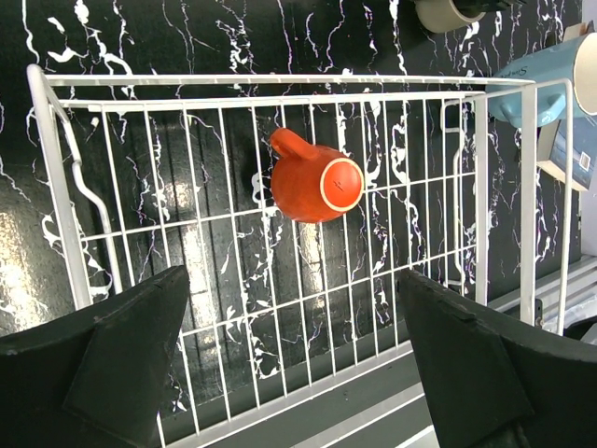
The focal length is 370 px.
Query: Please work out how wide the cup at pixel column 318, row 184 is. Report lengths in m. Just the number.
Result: 0.072
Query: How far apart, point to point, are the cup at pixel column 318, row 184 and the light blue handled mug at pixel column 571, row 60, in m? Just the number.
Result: 0.318
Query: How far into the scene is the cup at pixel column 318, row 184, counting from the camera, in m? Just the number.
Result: 0.253
